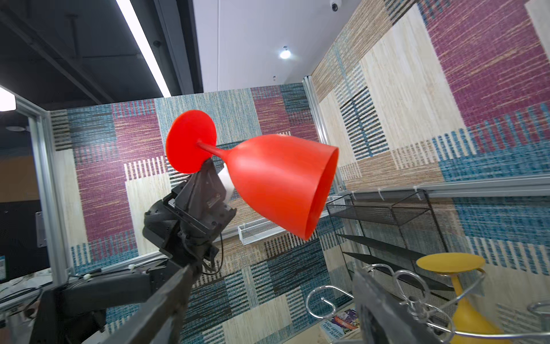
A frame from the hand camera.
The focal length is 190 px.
the depth at the spot at pixel (322, 249)? Answer: ~85.2 cm
Give me the range from the camera to the spot at pixel (319, 85). Answer: ~87.5 cm
the spot at pixel (326, 322) or the spot at pixel (436, 127) nearer to camera Answer: the spot at pixel (436, 127)
Has the spot at pixel (342, 314) got more than 36 cm of space between it and the camera? Answer: yes
If I'm looking through this camera, how far away is the spot at pixel (89, 51)? Answer: ~248.1 cm
